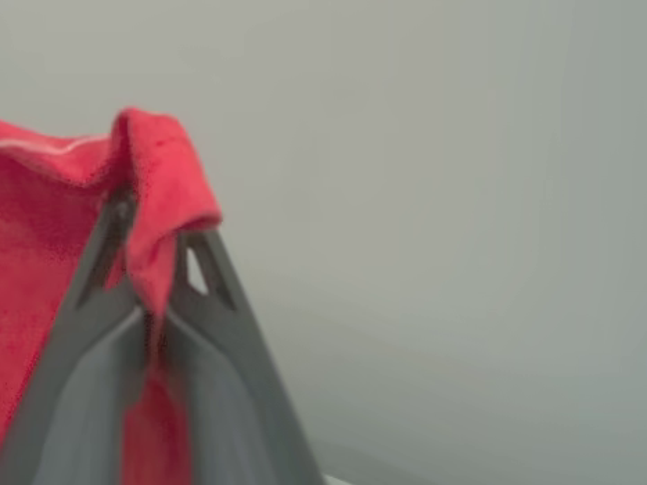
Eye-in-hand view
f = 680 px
- depth from camera for the surface at column 495, row 11
Tell me briefly.
- Roughly 43.9 cm from the viewpoint.
- Which is more close to camera, the surface at column 69, row 97 or the surface at column 388, row 470? Tell me briefly.
- The nearer one is the surface at column 69, row 97.
- For this image, determine the depth of the surface at column 374, row 295. Tell me briefly.
- I'd estimate 58.1 cm.
- Is the surface at column 449, row 449 at less than 100 cm from the camera?
- Yes.
- Tell me how far into the scene the surface at column 561, row 477 sits, measured from the camera. Tell me briefly.
- 63.2 cm or so.
- Find the distance between the surface at column 351, row 372 and the camera. Tell me briefly.
- It's roughly 63.2 cm from the lens.
- Distance of the surface at column 374, row 295 relative to the surface at column 561, row 477? Tell me briefly.
- That's roughly 20.6 cm.
- Estimate, in the real 3D scene, the distance from the surface at column 449, row 449 to the surface at column 69, row 97. Tell me briefly.
- I get 44.0 cm.
